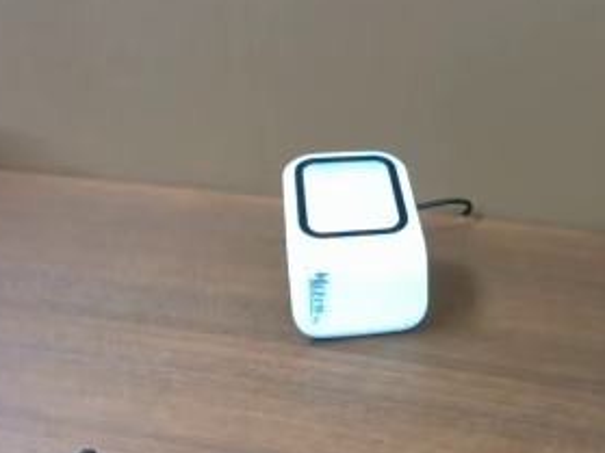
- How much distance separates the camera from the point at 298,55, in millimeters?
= 645
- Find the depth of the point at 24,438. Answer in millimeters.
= 411
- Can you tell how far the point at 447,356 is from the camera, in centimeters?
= 44.4
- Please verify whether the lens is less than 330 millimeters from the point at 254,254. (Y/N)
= N
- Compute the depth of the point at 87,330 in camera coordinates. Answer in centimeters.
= 51.1
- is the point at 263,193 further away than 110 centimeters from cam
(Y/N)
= N
